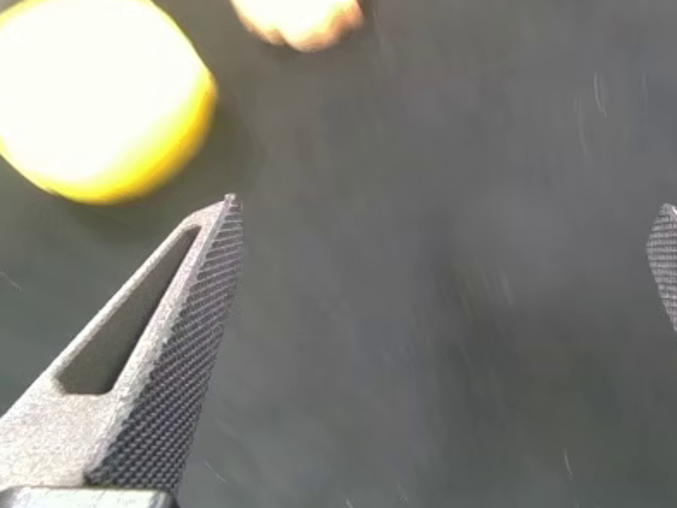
Estimate the camera's range to the spot at 658,128. Answer: 23.9 cm
Measure the ball at 93,92 to the spot at 443,192, straight line. Answer: 14.0 cm
From this vantage point, how far off is the ball at 93,92? Answer: 21.5 cm
Can you measure the spot at 190,12 to the spot at 205,35? Answer: 1.9 cm
Checking: how far is the spot at 202,97 from my camera right now? Answer: 24.1 cm
